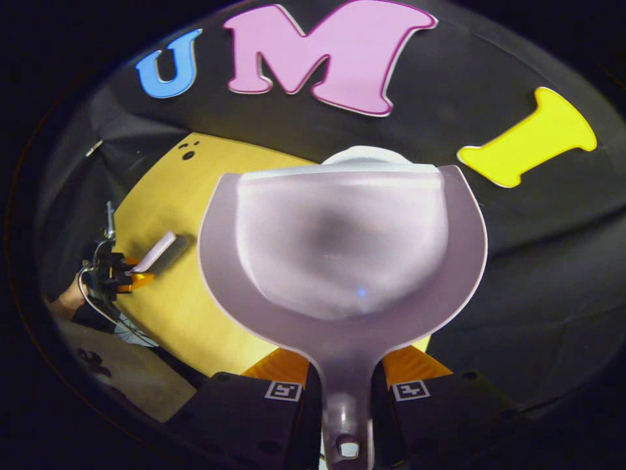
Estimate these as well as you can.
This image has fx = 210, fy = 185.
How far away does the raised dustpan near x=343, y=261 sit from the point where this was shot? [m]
0.159 m

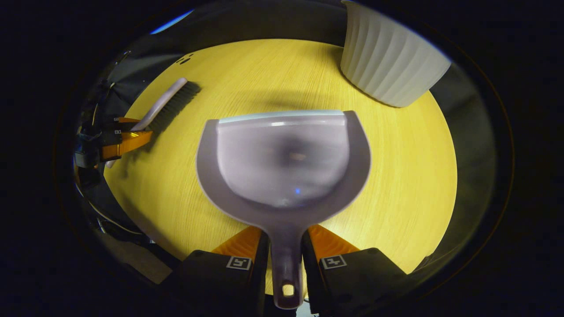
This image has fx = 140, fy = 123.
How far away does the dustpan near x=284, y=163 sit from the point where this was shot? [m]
0.162 m

